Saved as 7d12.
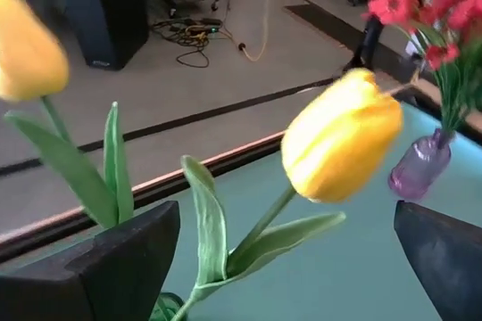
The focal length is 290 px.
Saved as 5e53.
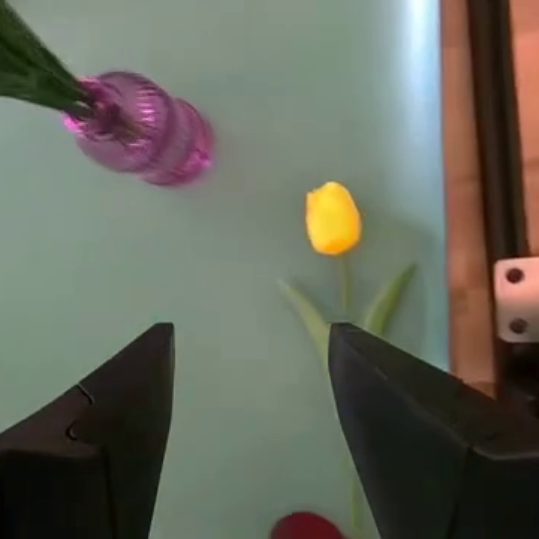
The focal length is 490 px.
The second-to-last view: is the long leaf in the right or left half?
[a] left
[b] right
[a] left

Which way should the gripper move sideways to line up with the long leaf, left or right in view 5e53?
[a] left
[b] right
[b] right

